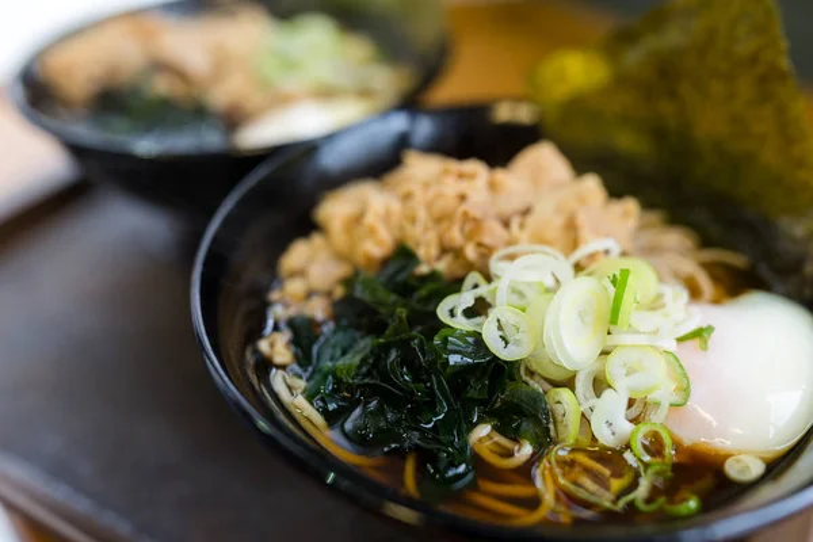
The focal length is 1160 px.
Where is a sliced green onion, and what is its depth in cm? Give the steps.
Position in the image: (577, 323)
Opposite edges: (567, 366), (588, 277)
Size in the image = √((588 - 567)² + (366 - 277)²) = 91 px
True size ≈ 2.4 cm
Distance from the camera = focal length × true size / size in the image = 1160 × 2.4 / 91 = 30.6 cm
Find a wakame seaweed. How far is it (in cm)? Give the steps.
Position in the image: (412, 374)
Opposite edges: (298, 317), (542, 450)
Size in the image = √((542 - 298)² + (450 - 317)²) = 278 px
True size ≈ 7.4 cm
Distance from the camera = focal length × true size / size in the image = 1160 × 7.4 / 278 = 30.9 cm
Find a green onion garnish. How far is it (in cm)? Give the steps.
Position in the image: (621, 300)
Opposite edges: (621, 328), (623, 268)
Size in the image = √((623 - 621)² + (328 - 268)²) = 60 px
True size ≈ 1.6 cm
Distance from the camera = focal length × true size / size in the image = 1160 × 1.6 / 60 = 30.9 cm
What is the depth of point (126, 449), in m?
0.370
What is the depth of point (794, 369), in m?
0.319
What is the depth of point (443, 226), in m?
0.352
